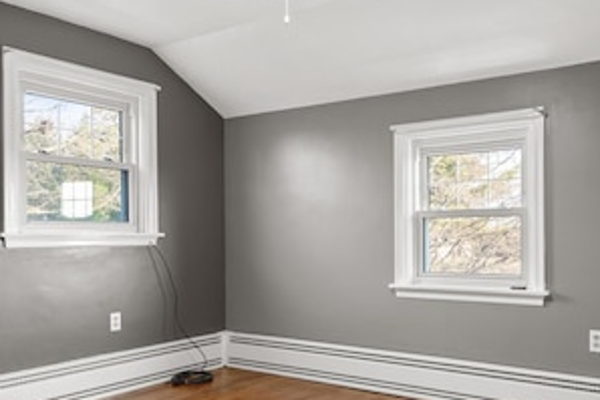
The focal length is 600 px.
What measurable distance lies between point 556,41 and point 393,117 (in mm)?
1294

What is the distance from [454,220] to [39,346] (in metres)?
2.87

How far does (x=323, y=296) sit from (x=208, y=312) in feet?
3.48

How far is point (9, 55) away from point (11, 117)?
0.38 m

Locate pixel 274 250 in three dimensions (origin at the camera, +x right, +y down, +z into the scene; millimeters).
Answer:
(-183, 425, 4974)

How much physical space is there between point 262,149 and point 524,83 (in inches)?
88.3

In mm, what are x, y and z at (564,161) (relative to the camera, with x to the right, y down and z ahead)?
(1640, -237, 3510)

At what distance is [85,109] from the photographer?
4454 millimetres

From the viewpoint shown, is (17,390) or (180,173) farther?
(180,173)

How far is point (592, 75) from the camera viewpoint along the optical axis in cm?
343

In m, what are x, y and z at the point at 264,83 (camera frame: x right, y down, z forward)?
(-0.24, -0.89, 4.74)

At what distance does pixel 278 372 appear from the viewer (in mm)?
4865

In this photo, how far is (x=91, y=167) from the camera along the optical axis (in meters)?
4.43

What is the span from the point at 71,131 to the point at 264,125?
1468 mm

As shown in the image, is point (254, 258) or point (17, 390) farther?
point (254, 258)

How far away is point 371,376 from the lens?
14.1ft

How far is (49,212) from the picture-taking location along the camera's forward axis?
4.21 metres

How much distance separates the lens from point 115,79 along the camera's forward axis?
4536 mm

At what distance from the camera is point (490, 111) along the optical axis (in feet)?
12.6

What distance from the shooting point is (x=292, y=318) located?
4826mm

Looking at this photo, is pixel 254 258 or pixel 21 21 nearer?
pixel 21 21
